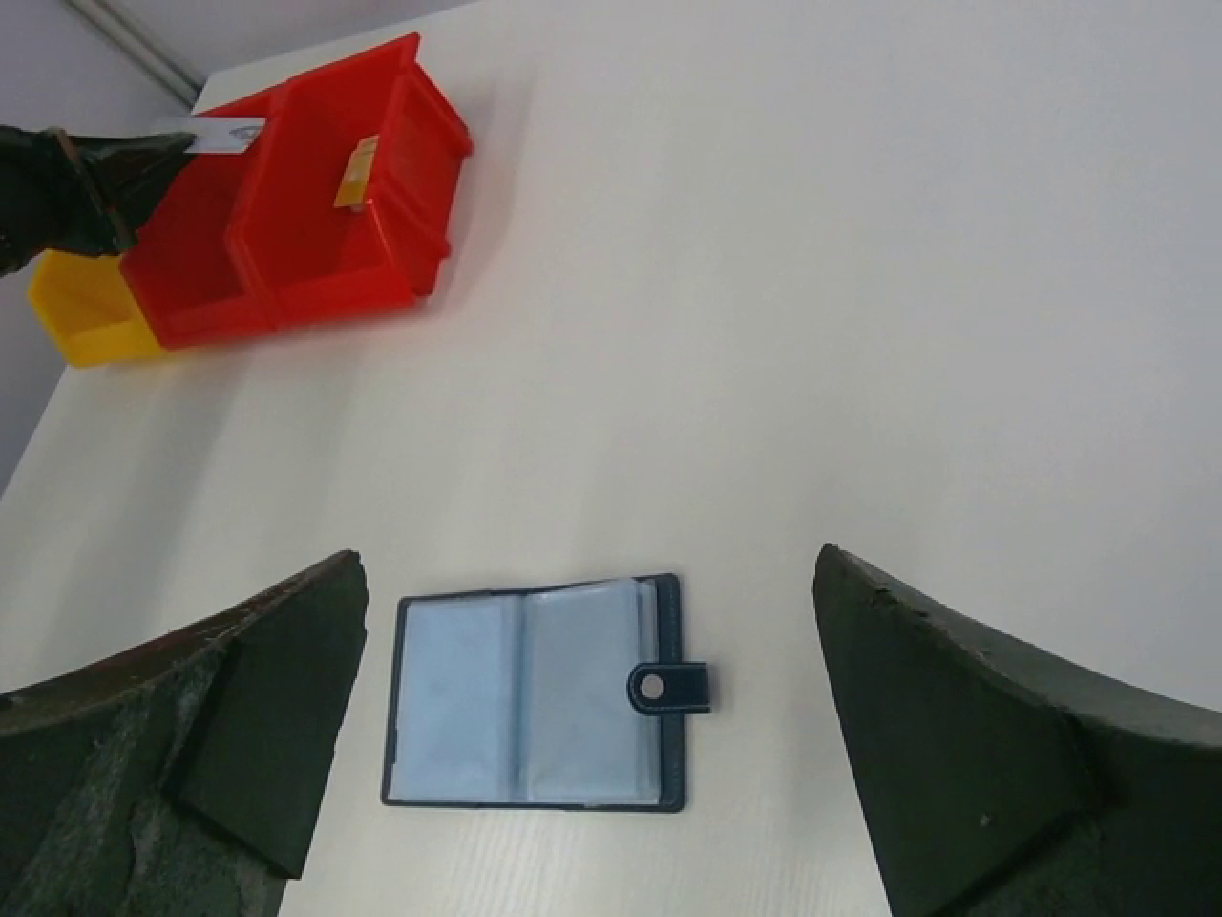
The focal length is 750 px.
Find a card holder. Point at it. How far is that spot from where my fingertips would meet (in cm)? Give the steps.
Where the fingertips would meet: pixel (592, 566), depth ≈ 14.9 cm
Card holder: pixel (516, 711), depth ≈ 35.4 cm
Forward = object depth − fingertip depth = 35.4 − 14.9 = 20.5 cm
Right of the fingertips ≈ -4.1 cm
Down from the fingertips ≈ 9.7 cm
Total distance = √(forward² + right² + down²) = √(20.5² + (-4.1)² + 9.7²) = 23.0 cm
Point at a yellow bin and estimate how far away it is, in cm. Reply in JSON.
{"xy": [83, 300], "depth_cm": 61.7}
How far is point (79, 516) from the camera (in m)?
0.584
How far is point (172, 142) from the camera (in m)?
0.502
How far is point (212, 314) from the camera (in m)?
0.532
